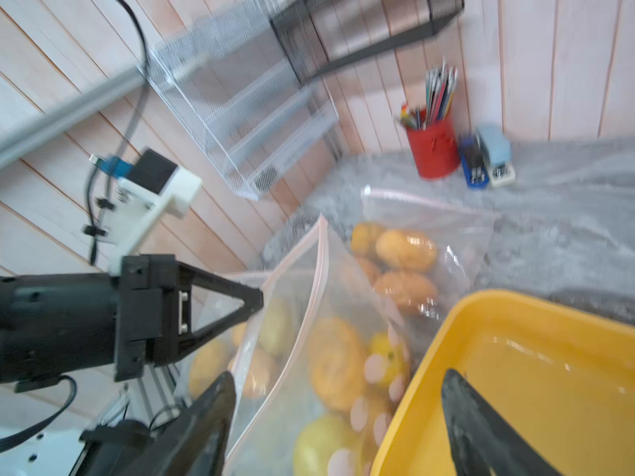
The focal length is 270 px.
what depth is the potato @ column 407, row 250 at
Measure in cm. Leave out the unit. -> 39.3
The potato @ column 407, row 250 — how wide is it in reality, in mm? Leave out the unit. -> 59
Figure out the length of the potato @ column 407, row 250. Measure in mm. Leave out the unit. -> 91
